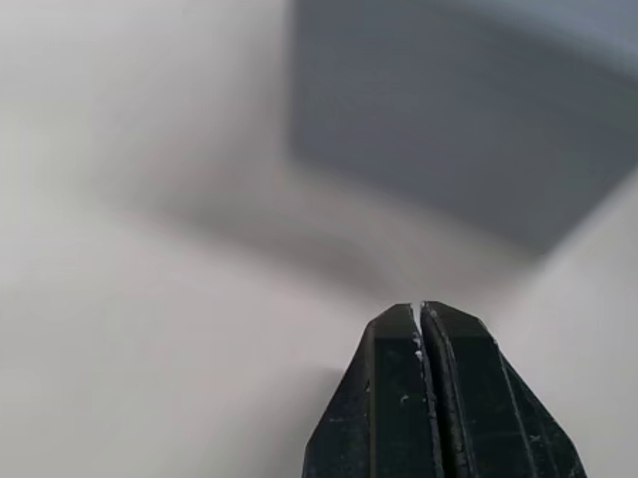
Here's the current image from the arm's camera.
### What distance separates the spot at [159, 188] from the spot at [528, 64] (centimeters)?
9 centimetres

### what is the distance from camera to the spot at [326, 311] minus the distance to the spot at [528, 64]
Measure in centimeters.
3 centimetres

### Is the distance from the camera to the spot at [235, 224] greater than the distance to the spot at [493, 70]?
Yes

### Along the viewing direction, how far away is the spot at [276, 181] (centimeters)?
14 centimetres

